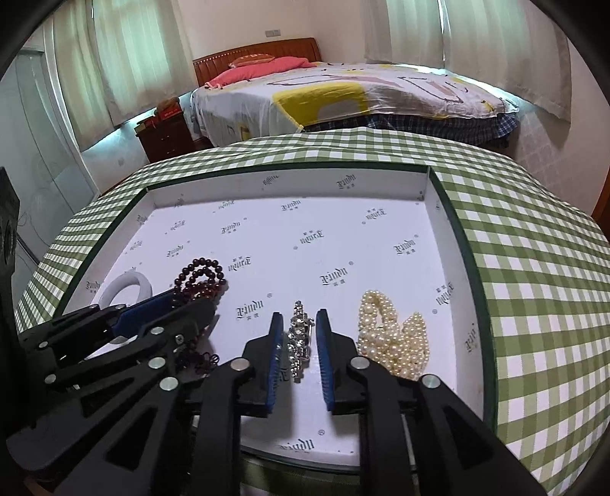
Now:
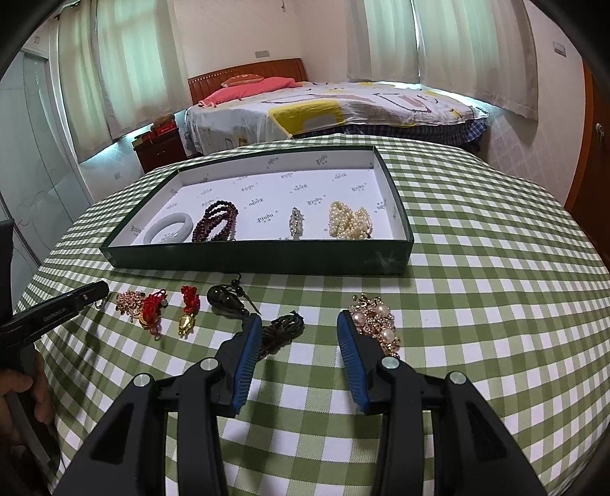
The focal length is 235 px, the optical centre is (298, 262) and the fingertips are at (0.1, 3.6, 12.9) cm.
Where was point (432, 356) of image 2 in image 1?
out of view
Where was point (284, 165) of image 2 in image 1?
[288, 188]
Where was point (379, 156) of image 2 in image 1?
[437, 184]
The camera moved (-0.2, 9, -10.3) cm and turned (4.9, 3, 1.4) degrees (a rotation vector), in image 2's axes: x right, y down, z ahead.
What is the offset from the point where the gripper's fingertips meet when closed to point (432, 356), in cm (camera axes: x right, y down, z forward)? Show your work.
Match in image 1: out of view, so can't triangulate
Depth by eye ≈ 12.0 cm
Right of the camera ≈ 8.4 cm
Down from the camera ≈ 5.9 cm
Offset = (right, down, depth) - fingertips = (8.4, 5.9, 12.0) - (0.1, 3.6, 12.9) = (8.3, 2.3, -0.9) cm
Is that point where the fingertips would close? no
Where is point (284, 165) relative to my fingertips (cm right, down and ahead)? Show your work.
Match in image 1: (288, 188)
Lens distortion: too large to triangulate
Depth by eye ≈ 32.7 cm
Right of the camera ≈ -1.9 cm
Down from the camera ≈ -14.3 cm
Offset = (right, down, depth) - fingertips = (-1.9, -14.3, 32.7) - (0.1, 3.6, 12.9) = (-2.0, -17.9, 19.8) cm
Is that point where the fingertips would close? no
